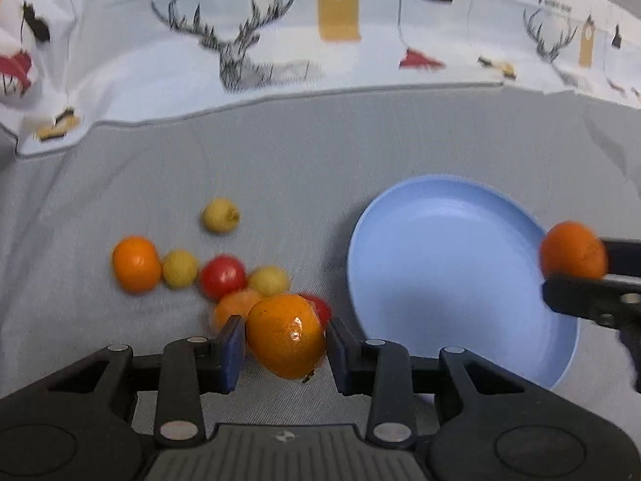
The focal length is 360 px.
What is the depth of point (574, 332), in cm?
20.9
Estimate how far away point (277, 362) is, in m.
0.144
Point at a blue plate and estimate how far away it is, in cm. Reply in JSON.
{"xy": [442, 266], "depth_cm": 26.6}
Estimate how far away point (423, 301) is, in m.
0.249
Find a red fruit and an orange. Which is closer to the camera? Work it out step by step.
Red fruit: at (223, 275), depth: about 23.0 cm
Orange: at (285, 337), depth: about 14.3 cm
Compare the depths: 14.3 < 23.0
Answer: orange
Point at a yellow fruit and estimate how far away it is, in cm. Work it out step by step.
Location: (179, 266)
Edges: (180, 249), (180, 288)
Size in pixels = 288 - 249 = 39 px
Actual size: about 2.6 cm
Distance = focal length * actual size / size in pixels = 360 * 2.6 / 39 = 24.0 cm
